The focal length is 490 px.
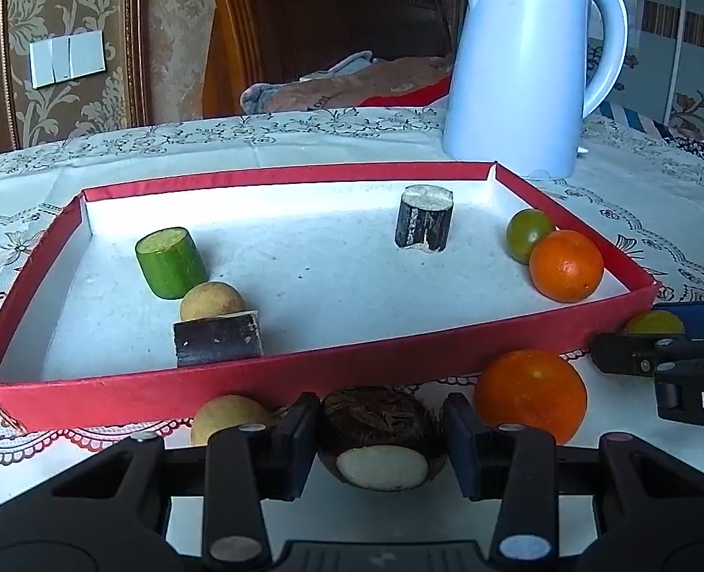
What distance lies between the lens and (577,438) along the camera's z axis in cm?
18.1

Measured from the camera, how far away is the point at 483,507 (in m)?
0.156

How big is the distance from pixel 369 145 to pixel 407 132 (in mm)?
85

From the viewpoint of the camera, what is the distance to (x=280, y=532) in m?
0.146

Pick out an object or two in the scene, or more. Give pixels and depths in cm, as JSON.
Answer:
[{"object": "white electric kettle", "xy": [532, 64], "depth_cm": 41.9}, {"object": "red tray", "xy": [321, 368], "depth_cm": 18.3}, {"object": "tan round fruit", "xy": [211, 302], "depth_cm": 21.5}]

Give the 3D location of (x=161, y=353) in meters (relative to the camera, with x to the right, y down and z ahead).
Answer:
(-0.090, 0.032, 0.220)

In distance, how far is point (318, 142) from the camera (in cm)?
51.3

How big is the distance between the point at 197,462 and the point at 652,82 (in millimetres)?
3807

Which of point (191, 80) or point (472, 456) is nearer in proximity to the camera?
point (472, 456)

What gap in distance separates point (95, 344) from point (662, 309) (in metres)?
0.283

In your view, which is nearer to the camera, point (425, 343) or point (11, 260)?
point (425, 343)

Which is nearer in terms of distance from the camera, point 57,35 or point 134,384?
point 134,384

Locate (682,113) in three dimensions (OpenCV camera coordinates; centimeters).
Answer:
(234.4, -124.3, 279.1)

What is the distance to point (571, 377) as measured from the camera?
0.560 feet

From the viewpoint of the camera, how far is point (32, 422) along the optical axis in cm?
16.1

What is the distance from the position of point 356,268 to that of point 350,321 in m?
0.053

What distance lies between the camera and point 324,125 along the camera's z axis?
1.968 feet

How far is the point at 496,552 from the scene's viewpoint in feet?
0.196
